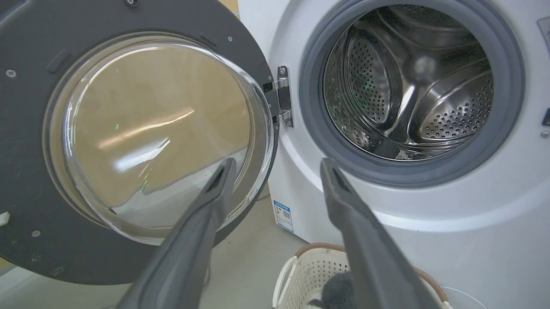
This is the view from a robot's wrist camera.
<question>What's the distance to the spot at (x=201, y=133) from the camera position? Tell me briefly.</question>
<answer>15.2 inches from the camera.</answer>
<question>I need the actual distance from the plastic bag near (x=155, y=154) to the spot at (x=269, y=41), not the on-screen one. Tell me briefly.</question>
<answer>This photo doesn't show any plastic bag.</answer>
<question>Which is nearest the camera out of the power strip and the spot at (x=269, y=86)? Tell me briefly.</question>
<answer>No power strip in view, so I can't say.</answer>
